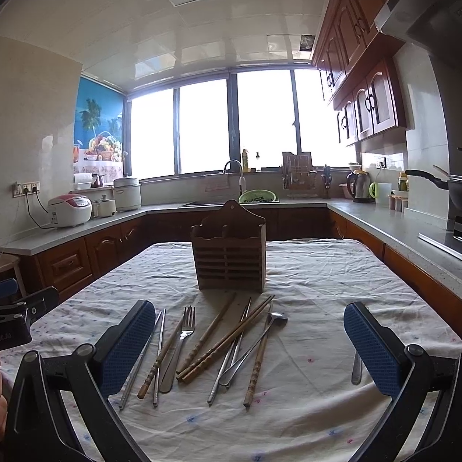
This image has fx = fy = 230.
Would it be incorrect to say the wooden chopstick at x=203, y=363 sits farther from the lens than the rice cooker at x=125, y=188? Yes.
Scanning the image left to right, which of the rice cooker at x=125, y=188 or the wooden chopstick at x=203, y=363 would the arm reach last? The wooden chopstick.
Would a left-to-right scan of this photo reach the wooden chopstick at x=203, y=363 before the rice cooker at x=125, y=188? No.
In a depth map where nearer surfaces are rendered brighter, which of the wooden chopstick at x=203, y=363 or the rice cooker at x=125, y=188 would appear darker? The rice cooker.
